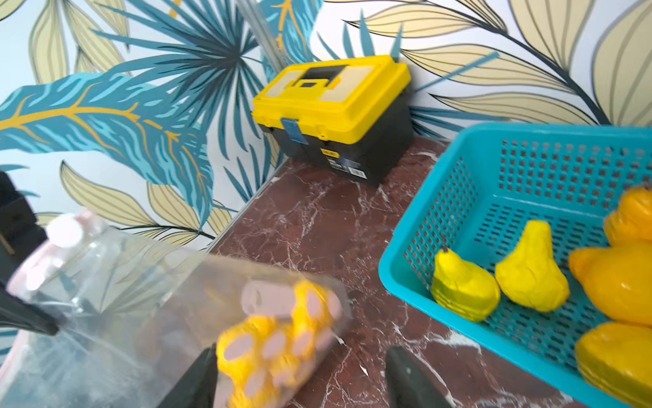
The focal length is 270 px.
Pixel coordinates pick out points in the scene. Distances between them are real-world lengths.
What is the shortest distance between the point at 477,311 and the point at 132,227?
2.313ft

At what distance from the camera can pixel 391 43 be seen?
51.4cm

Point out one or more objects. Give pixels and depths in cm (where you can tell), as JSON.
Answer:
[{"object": "bag", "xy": [121, 303]}, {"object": "teal basket", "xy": [442, 218], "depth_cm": 39.0}, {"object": "yellow toolbox", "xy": [334, 102], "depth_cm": 47.2}]

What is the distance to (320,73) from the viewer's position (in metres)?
0.580

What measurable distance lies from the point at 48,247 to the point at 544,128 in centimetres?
48.3

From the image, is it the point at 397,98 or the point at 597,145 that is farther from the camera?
the point at 397,98

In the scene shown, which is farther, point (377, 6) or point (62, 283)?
point (377, 6)

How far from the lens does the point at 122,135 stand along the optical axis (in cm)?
55.2

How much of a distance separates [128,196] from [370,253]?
55.8 cm

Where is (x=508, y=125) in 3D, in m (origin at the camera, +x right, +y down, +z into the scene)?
(0.236, -0.095, 0.382)

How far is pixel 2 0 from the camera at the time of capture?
392mm

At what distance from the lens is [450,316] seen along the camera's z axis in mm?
271

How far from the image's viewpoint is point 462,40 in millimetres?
440

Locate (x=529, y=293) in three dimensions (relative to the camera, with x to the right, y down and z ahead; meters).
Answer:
(0.210, 0.087, 0.306)

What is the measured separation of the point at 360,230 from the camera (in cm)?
51.5

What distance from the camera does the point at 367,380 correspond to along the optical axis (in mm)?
361

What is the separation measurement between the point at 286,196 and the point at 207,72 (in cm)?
34.2

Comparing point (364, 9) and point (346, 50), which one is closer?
point (364, 9)
